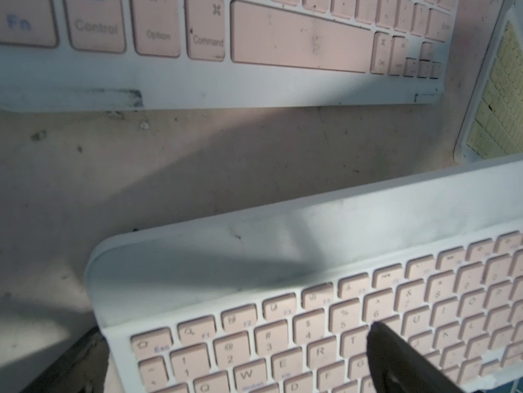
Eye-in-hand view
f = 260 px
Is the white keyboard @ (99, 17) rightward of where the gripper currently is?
no
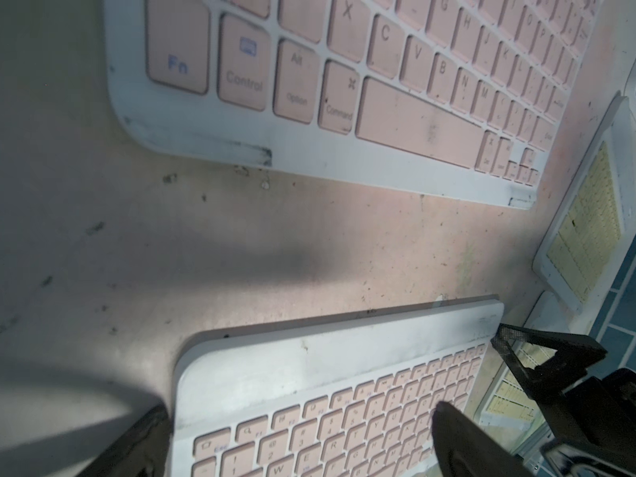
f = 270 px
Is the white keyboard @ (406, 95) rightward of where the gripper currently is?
yes
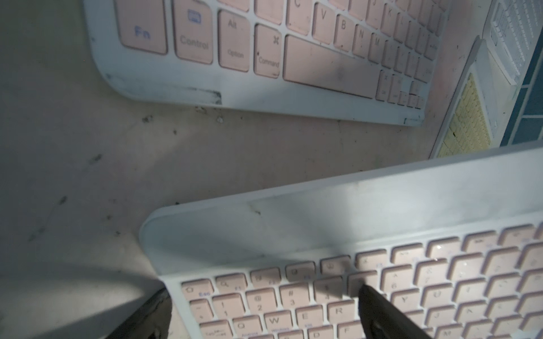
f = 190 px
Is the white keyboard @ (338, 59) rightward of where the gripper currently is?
yes
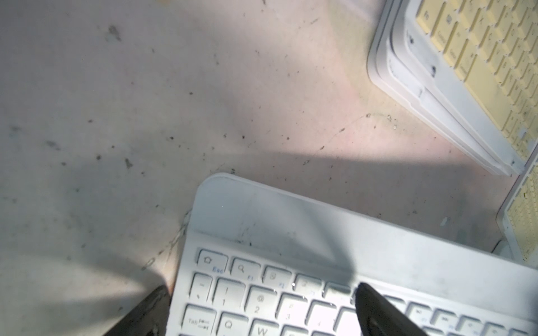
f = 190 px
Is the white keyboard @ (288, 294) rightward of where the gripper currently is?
yes
